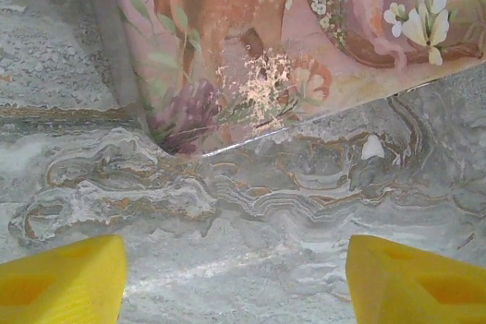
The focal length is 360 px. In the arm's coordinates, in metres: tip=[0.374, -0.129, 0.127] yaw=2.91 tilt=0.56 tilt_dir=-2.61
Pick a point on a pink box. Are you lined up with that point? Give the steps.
Pink box: at (299, 9)
Going straight down, the gripper lands at: (150, 171)
Offset right in the image ≈ 0.035 m
Offset up in the image ≈ 0.071 m
Image right, in the arm's axes = (cos(yaw), sin(yaw)) = (cos(2.91), sin(2.91)) = (-0.973, 0.230)
Image up, in the arm's axes = (-sin(yaw), cos(yaw)) = (-0.230, -0.973)
Move = offset right × image right + offset up × image up = 0.035 × (-0.973, 0.230) + 0.071 × (-0.230, -0.973) = (-0.050, -0.061) m
Target = tip + move = (0.374, -0.129) + (-0.050, -0.061) = (0.324, -0.190) m
Length of the move = √((-0.050)² + (-0.061)²) = 0.079 m
Lined up (within 0.02 m)? 0.079 ≥ 0.02, so no
